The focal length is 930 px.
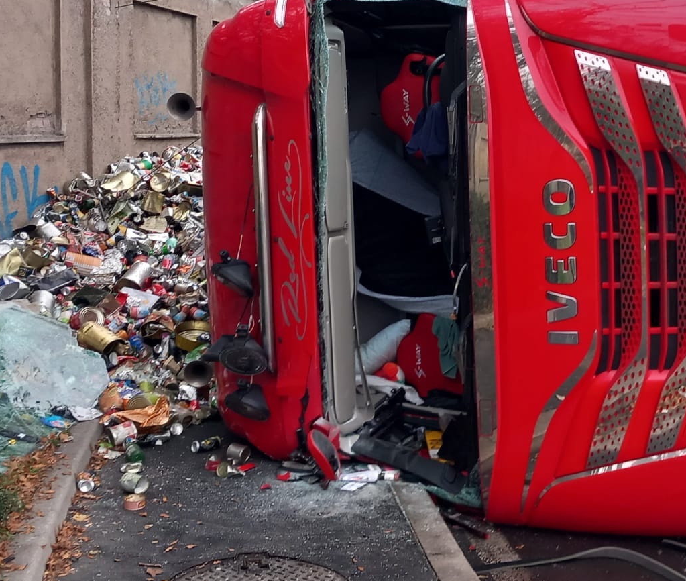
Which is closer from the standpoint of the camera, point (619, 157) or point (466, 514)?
point (619, 157)

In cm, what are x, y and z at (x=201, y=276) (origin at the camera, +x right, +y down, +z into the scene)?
(-104, -10, 686)

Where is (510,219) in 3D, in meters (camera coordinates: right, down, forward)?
(0.66, -0.28, 3.65)

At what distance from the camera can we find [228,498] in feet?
13.8

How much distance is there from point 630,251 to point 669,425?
68 centimetres

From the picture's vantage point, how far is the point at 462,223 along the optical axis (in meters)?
4.10

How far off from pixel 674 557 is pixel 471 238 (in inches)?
59.9

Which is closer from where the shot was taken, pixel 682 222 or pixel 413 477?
pixel 682 222

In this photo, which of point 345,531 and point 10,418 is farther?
point 10,418

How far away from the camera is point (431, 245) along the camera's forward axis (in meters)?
5.12

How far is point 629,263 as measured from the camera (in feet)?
11.8

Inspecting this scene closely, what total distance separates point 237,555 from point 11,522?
2.88 feet

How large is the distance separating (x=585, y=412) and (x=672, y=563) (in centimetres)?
71

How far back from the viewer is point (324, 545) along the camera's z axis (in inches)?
147

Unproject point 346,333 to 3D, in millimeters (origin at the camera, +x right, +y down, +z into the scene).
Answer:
(17, 198, 4363)

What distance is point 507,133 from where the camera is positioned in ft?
11.9

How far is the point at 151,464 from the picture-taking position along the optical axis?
15.2ft

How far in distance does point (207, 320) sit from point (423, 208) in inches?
69.8

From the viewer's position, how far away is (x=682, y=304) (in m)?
3.57

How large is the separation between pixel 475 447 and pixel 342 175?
1.36m

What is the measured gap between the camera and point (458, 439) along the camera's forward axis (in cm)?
451
